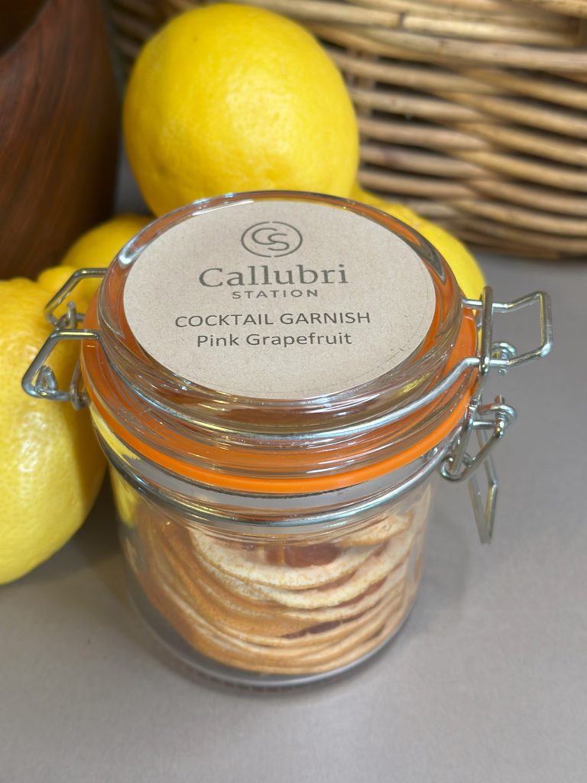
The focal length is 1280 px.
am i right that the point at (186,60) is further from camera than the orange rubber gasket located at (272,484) Yes.
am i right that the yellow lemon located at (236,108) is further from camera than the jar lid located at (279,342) Yes.
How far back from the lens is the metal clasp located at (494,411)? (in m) 0.325 m.
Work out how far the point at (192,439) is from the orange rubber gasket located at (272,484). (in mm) 23 mm.
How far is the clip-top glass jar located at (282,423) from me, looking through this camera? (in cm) 29.7 cm.
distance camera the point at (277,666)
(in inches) 13.3 in.
